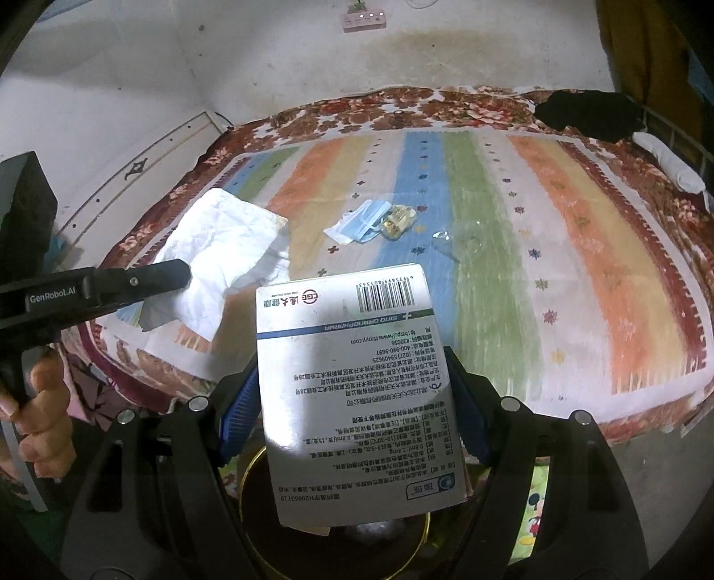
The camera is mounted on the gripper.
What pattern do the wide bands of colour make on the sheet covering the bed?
Stripes
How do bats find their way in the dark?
Many bats make high-pitched sounds and listen for the echoes.
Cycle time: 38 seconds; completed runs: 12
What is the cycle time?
38 seconds
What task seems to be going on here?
Someone is using hand-held grippers to pick up items from a bed and put them in a bin.
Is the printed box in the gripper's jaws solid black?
No, it's mostly white.
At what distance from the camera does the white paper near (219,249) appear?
About 0.15 m.
